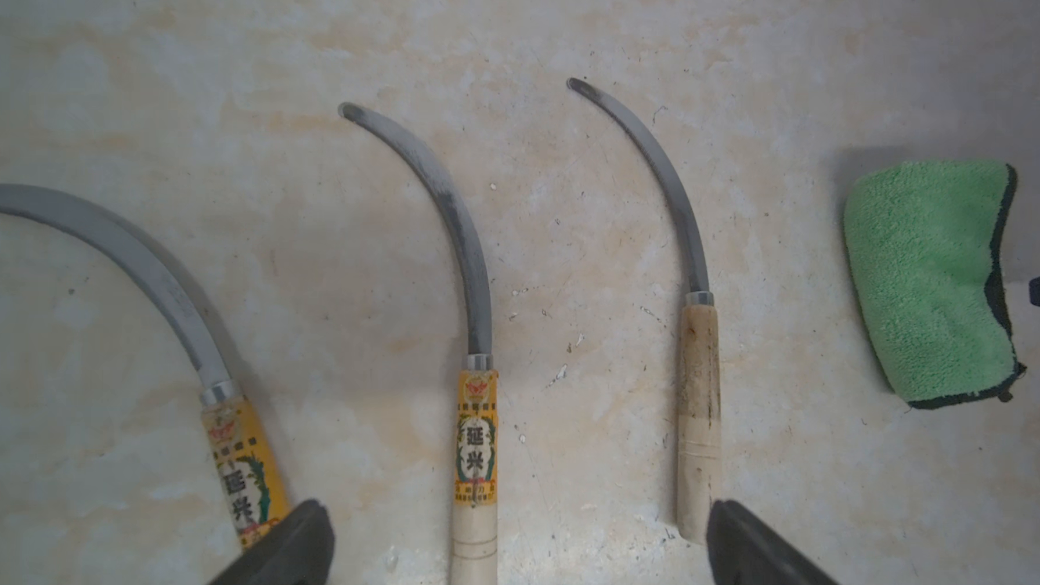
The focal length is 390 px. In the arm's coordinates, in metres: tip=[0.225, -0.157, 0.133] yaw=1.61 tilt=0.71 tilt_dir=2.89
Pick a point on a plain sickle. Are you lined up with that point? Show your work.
Plain sickle: pixel (697, 407)
Spot straight below the gripper: (457, 443)
Offset right in the image ≈ 0.136 m
Offset up in the image ≈ 0.014 m
Image right, in the arm's axes = (cos(yaw), sin(yaw)) = (cos(1.61), sin(1.61)) = (-0.039, 0.999)
Image up, in the arm's axes = (-sin(yaw), cos(yaw)) = (-0.999, -0.039)
Move = offset right × image right + offset up × image up = 0.136 × (-0.039, 0.999) + 0.014 × (-0.999, -0.039) = (-0.019, 0.135) m
Target = tip + move = (0.225, -0.157) + (-0.019, 0.135) = (0.206, -0.022) m
Length of the move = √((-0.019)² + 0.135²) = 0.136 m
Lined up (within 0.02 m)? 0.136 ≥ 0.02, so no
